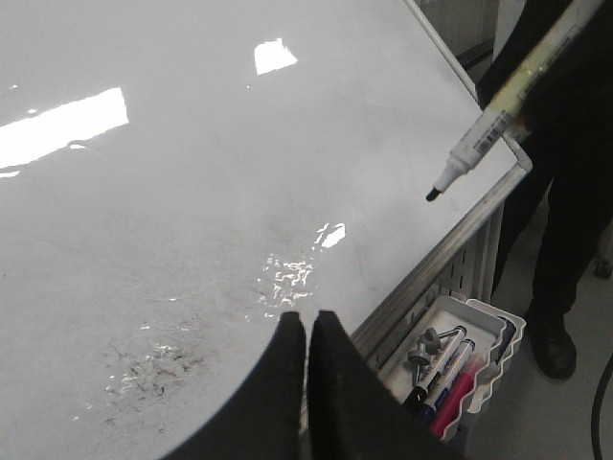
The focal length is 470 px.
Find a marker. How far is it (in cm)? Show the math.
Location: (503, 109)
Opposite edges: (500, 89), (521, 106)
Size in pixels = √((521 − 500)² + (106 − 89)²) = 27 px
Actual size ≈ 1.4 cm
Depth = focal length × actual size ÷ size in pixels = 470 × 1.4 ÷ 27 = 24.4 cm
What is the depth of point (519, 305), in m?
1.522
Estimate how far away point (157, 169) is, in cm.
30.8
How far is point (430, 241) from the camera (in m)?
0.443
